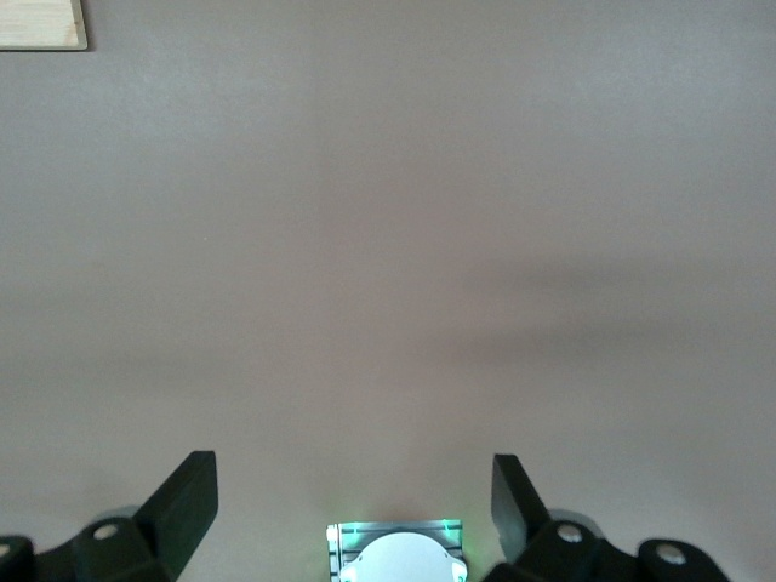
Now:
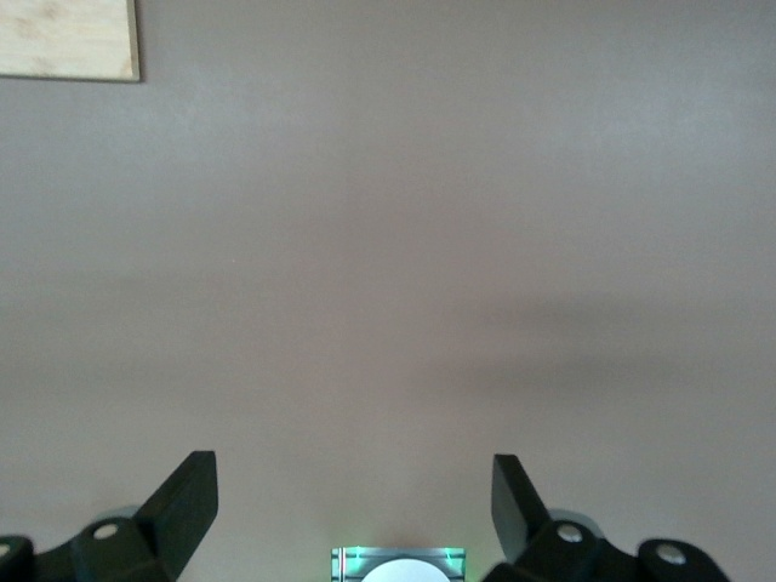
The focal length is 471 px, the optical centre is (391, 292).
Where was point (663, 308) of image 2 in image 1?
[658, 268]
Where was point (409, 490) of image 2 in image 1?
[402, 464]
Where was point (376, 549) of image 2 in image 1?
[372, 524]
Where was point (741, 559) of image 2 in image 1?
[739, 516]
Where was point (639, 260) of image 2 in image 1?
[632, 218]
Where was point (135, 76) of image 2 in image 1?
[81, 44]
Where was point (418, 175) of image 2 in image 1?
[394, 138]
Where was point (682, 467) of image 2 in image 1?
[679, 429]
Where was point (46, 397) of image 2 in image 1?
[25, 388]
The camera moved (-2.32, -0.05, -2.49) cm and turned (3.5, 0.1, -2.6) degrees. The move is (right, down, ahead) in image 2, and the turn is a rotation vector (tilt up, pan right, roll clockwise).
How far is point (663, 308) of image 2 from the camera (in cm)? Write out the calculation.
Match in image 1: (658, 268)
Lens distortion: small
With the camera's turn undone = (658, 268) rotated by (-3.5, -0.1, 2.6) degrees = (657, 309)
Shift in x = 657 − 663 = -6 px, too small to triangulate
Depth ≈ 61.1 cm
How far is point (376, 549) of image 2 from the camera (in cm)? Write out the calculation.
Match in image 1: (372, 524)
Lens distortion: small
With the camera's turn undone = (372, 524) rotated by (-3.5, -0.1, 2.6) degrees = (359, 560)
Shift in x = 359 − 376 = -17 px
Pixels from centre = 359 − 391 = -32 px
Depth = (focal length × move right − pixels from centre × move ahead) ÷ shift = (471 × (-2.32) − (-32) × (-2.49)) ÷ (-17) = (-1092.72 − 79.68) ÷ (-17) = -1172.4 ÷ (-17) = 69.0 cm
